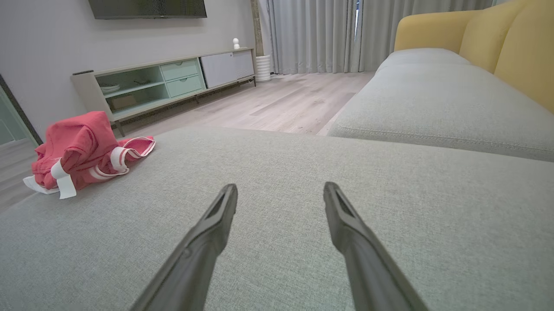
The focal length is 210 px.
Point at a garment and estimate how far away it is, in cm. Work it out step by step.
Position in the image: (82, 149)
Endpoints: (70, 117), (98, 182)
Span in the image = √((98 − 70)² + (182 − 117)²) = 71 px
True span ≈ 10.8 cm
Depth = focal length × true span ÷ span in the image = 210 × 10.8 ÷ 71 = 31.9 cm
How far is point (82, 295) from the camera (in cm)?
19.5
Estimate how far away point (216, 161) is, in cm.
36.3
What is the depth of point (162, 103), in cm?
191.0
